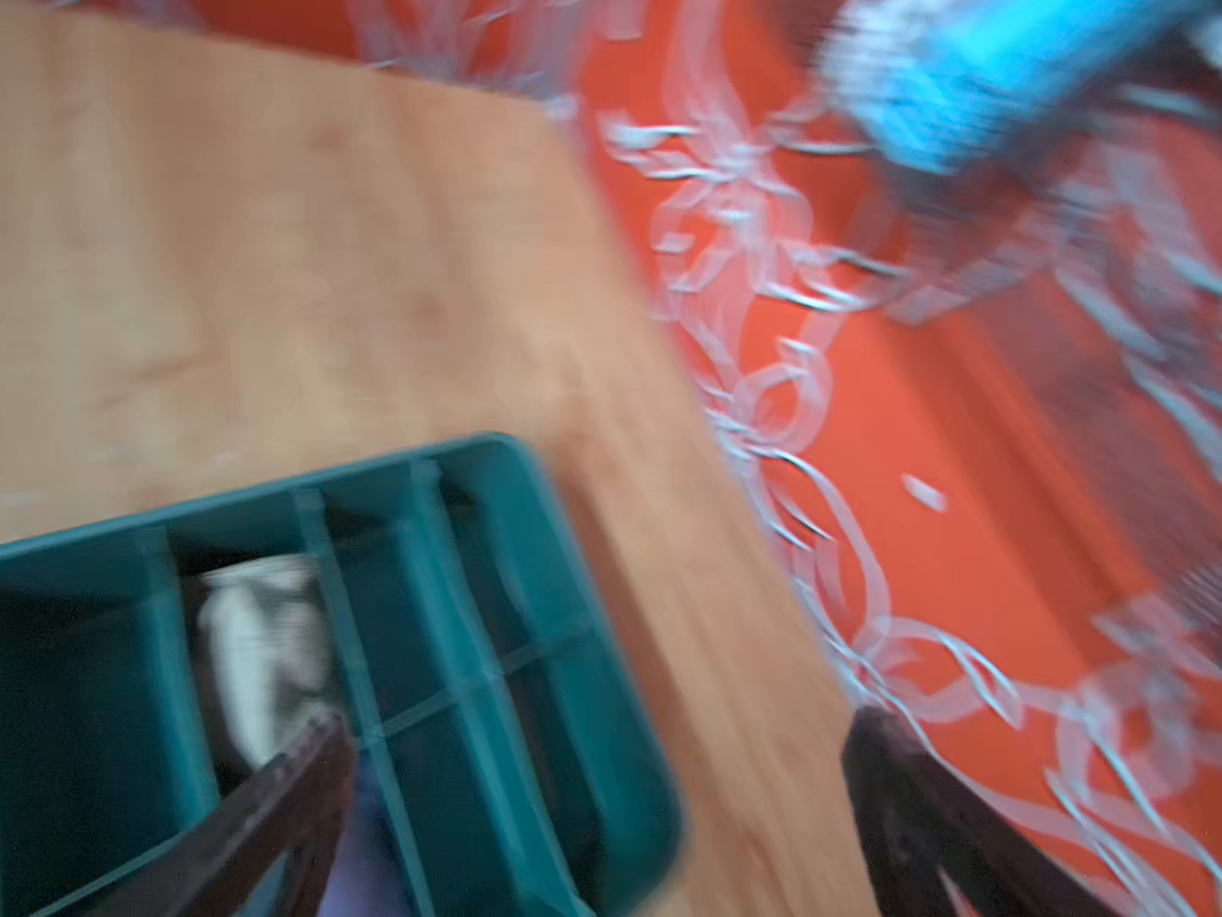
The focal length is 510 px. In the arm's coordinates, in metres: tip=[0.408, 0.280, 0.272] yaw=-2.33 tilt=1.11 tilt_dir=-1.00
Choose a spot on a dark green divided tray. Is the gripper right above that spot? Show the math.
Dark green divided tray: pixel (49, 775)
Spot straight below the gripper: (399, 787)
Offset right in the picture ≈ -0.152 m
Offset up in the picture ≈ 0.003 m
Picture right, in the arm's axes = (cos(yaw), sin(yaw)) = (cos(-2.33), sin(-2.33)) = (-0.688, -0.725)
Picture up, in the arm's axes = (-sin(yaw), cos(yaw)) = (0.725, -0.688)
Move = offset right × picture right + offset up × picture up = -0.152 × (-0.688, -0.725) + 0.003 × (0.725, -0.688) = (0.107, 0.108) m
New position = tip + move = (0.408, 0.280) + (0.107, 0.108) = (0.515, 0.388) m
Length of the move = √(0.107² + 0.108²) = 0.152 m
Lined up (within 0.02 m)? 0.152 ≥ 0.02, so no
